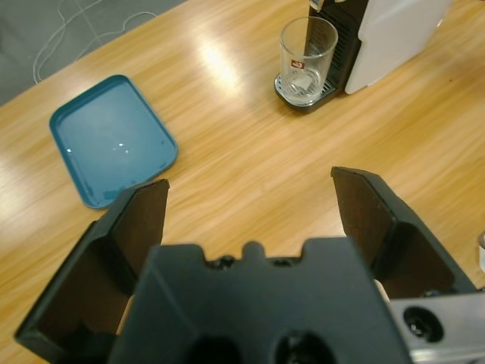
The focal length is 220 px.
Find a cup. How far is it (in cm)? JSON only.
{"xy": [308, 39], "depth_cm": 32.4}
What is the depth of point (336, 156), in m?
0.345
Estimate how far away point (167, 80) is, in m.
0.427
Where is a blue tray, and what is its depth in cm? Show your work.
Pixel: (115, 144)
Opposite edges: (67, 167), (154, 112)
Apparent size = sqrt((154 - 67)**2 + (167 - 112)**2) = 103 px
Physical size ~ 17.1 cm
Distance from the camera = focal length * physical size / apparent size = 220 * 17.1 / 103 = 36.5 cm
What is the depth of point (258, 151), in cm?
36.1
